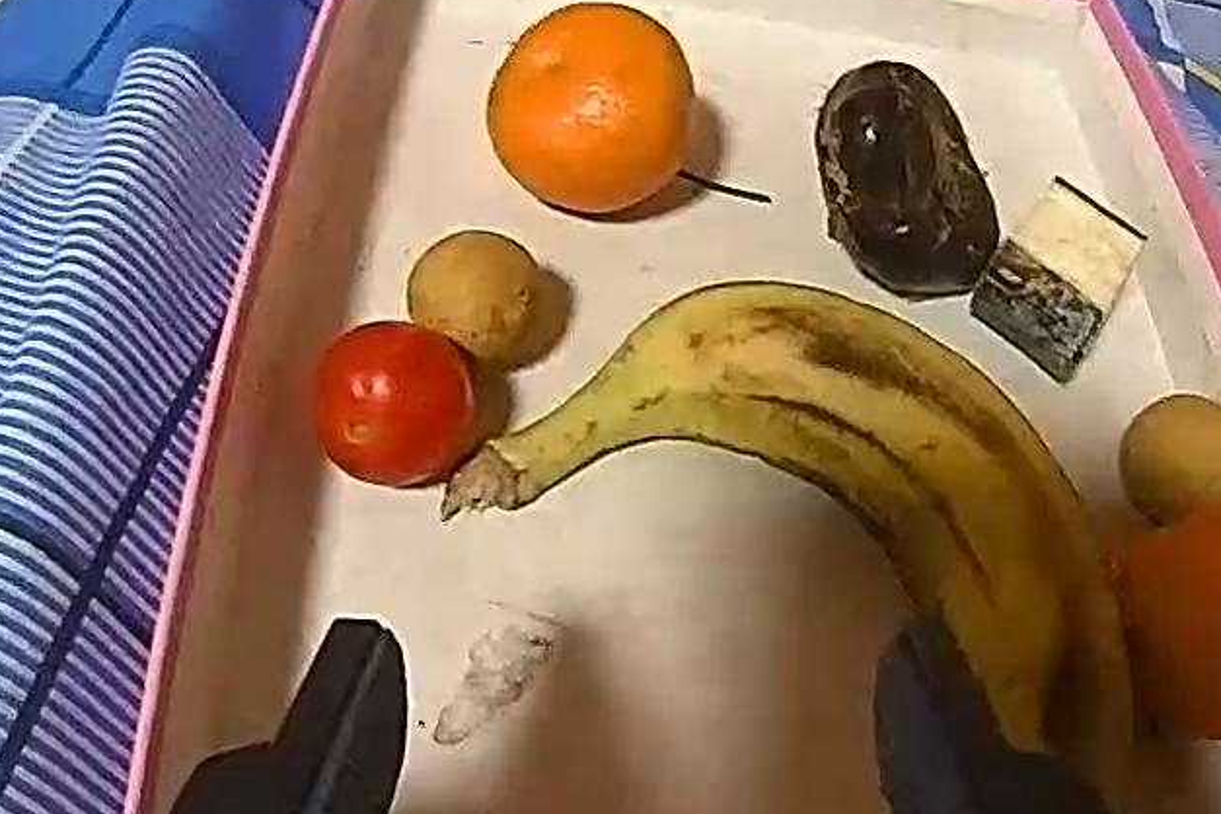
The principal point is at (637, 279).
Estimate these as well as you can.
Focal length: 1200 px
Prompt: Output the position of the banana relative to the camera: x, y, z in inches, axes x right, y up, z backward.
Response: (1.3, -0.4, -7.6)

